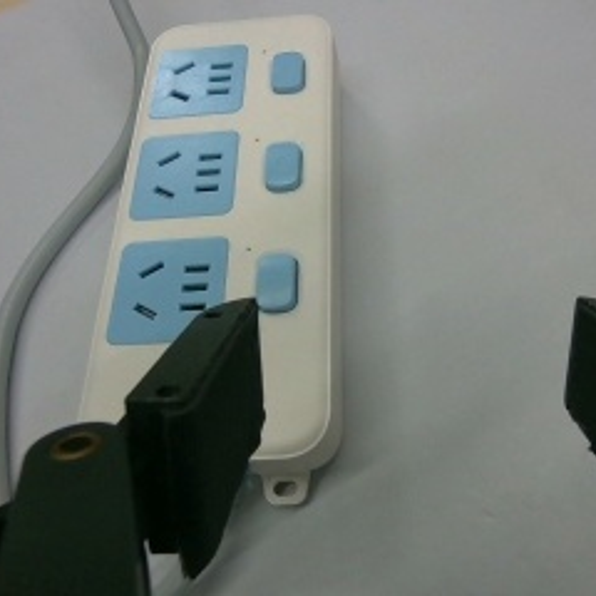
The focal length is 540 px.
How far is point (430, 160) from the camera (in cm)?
20.9
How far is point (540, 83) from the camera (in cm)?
22.2
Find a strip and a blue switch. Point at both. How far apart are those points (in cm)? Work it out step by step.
Strip: at (219, 234), depth ≈ 16.7 cm
Blue switch: at (276, 281), depth ≈ 15.8 cm
Difference across the image ≈ 2.4 cm
Depth difference = 16.7 − 15.8 = 0.9 cm
Total distance = √(difference across the image² + depth difference²) = √(2.4² + 0.9²) = 2.6 cm
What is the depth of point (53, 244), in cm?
20.2
